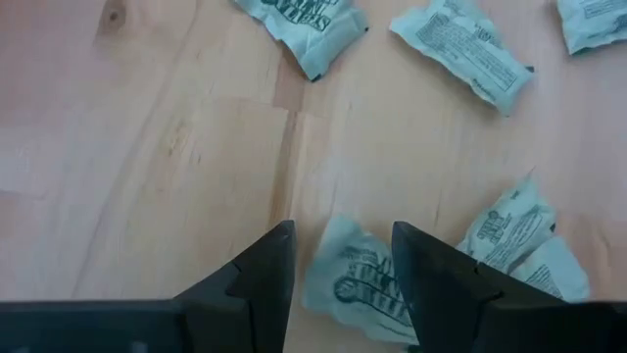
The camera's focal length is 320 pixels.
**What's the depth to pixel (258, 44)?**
Pixel (258, 44) appears at a camera distance of 4.6 inches.

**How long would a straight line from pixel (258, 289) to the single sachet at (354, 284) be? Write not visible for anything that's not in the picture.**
The segment joining pixel (258, 289) and the single sachet at (354, 284) has a length of 2.1 inches.

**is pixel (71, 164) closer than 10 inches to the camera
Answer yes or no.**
yes

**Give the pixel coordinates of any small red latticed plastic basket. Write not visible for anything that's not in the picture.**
not visible

